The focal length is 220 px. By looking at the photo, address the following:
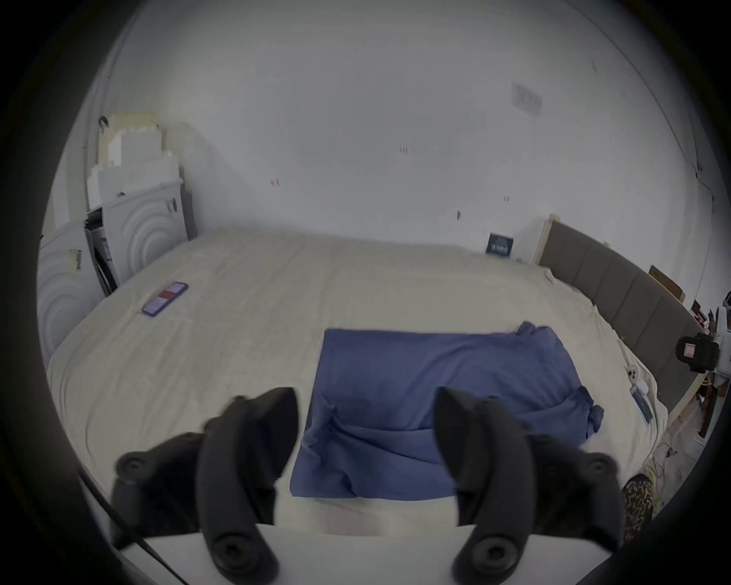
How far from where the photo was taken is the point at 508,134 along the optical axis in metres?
0.78

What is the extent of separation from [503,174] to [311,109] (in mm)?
1052

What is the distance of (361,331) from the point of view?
45.2 cm

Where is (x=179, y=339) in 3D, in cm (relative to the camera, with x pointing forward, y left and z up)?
(35.9, 42.1, -10.5)

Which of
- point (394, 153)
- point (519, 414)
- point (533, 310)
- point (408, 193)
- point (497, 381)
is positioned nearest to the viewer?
point (519, 414)

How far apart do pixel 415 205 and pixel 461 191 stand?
26.0cm

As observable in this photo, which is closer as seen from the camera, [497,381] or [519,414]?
[519,414]

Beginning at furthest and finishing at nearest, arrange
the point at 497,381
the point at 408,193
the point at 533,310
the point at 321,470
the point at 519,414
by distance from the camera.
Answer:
the point at 408,193 > the point at 533,310 > the point at 497,381 > the point at 519,414 > the point at 321,470

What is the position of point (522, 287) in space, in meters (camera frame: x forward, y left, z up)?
(0.731, -0.636, 0.022)

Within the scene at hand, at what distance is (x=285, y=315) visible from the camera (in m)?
0.48

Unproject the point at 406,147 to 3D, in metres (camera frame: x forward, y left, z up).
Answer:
(0.884, -0.197, 0.705)

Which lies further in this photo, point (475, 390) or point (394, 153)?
point (394, 153)

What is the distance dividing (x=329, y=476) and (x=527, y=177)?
58.38 inches

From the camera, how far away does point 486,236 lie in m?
1.09

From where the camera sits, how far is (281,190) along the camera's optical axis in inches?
39.58

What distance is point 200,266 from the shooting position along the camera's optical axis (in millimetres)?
645

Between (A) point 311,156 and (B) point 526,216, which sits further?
(B) point 526,216

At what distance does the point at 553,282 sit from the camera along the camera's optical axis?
2.620ft

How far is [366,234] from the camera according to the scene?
3.682ft

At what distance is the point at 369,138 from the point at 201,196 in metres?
1.05

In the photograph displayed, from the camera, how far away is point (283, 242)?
90.8 centimetres

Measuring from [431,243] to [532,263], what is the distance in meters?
0.72

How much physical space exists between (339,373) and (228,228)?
3.828ft
